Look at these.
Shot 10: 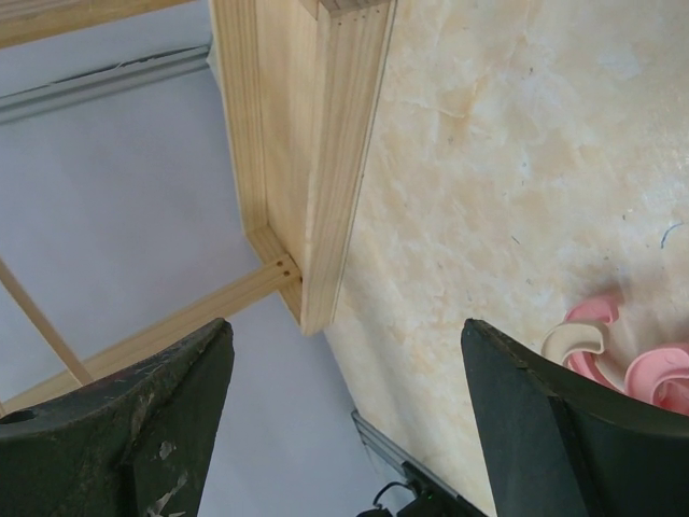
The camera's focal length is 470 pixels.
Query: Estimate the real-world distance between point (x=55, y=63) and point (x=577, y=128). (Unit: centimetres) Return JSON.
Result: {"value_cm": 72.7}
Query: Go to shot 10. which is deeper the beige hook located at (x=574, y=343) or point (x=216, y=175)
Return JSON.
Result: {"value": "point (x=216, y=175)"}
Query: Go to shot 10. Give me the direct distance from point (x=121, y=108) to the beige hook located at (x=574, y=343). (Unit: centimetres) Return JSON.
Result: {"value_cm": 79.1}
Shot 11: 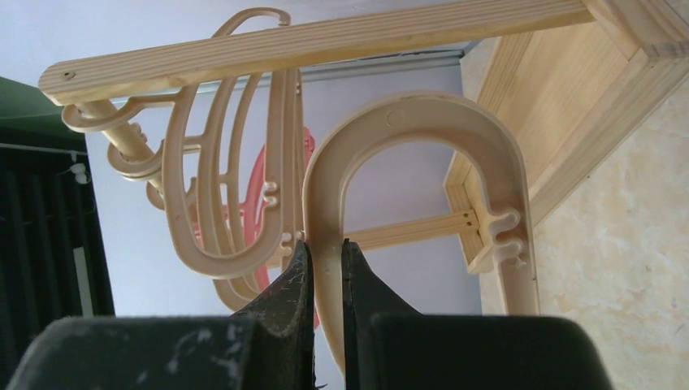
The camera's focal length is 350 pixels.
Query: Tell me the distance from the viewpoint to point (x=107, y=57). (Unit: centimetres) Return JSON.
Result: {"value_cm": 32.8}
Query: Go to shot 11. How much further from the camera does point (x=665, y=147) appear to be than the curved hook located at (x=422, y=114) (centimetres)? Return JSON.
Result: {"value_cm": 20.3}
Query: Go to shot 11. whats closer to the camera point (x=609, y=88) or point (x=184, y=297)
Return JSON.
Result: {"value": "point (x=609, y=88)"}
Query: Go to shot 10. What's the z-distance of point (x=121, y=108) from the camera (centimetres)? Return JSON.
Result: {"value_cm": 78.5}
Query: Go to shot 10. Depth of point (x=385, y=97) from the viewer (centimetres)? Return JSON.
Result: {"value_cm": 37.4}
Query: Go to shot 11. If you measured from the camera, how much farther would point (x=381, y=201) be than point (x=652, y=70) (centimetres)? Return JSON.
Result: {"value_cm": 58.4}
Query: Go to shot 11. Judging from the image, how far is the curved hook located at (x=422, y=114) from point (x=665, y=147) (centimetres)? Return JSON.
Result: {"value_cm": 34.5}
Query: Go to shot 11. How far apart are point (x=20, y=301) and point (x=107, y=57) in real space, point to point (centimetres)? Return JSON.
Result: {"value_cm": 229.0}
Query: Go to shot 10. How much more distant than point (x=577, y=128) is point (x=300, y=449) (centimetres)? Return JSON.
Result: {"value_cm": 67.9}
